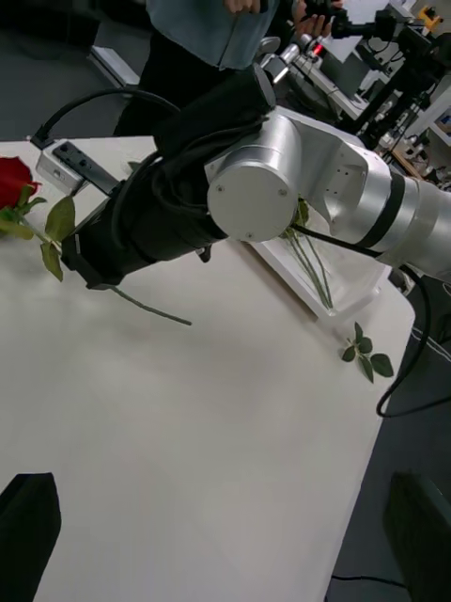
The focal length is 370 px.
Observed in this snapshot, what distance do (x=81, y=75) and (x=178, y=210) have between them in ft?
8.259

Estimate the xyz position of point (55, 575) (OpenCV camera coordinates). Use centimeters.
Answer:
(-13.6, 22.3, 29.6)

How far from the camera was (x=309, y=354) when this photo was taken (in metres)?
0.650

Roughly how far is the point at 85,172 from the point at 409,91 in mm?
978

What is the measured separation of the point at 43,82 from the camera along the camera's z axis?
201.5 cm

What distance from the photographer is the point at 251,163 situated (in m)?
0.247

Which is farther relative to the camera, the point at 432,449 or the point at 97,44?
the point at 97,44

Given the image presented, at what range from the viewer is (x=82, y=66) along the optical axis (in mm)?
2337

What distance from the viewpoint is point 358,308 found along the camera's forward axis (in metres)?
0.668

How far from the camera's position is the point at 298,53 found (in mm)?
1894

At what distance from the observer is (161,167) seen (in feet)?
0.987

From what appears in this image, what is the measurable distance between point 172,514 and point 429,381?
2553 mm

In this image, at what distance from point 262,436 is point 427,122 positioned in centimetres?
517.0

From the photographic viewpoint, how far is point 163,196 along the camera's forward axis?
0.986 feet

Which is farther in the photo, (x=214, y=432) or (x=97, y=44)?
(x=97, y=44)

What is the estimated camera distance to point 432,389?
240.6 cm

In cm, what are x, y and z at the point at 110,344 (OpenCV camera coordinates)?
(-13.7, 5.3, 44.5)

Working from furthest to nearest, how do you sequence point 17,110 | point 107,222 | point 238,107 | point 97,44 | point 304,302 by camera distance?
point 97,44
point 17,110
point 304,302
point 107,222
point 238,107

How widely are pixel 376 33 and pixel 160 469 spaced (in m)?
1.315

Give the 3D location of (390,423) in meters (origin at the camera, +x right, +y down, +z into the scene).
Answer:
(0.900, 0.662, 1.975)

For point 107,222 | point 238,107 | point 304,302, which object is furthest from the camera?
point 304,302

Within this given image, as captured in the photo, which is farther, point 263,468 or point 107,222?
point 263,468

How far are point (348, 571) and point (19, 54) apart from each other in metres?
2.968
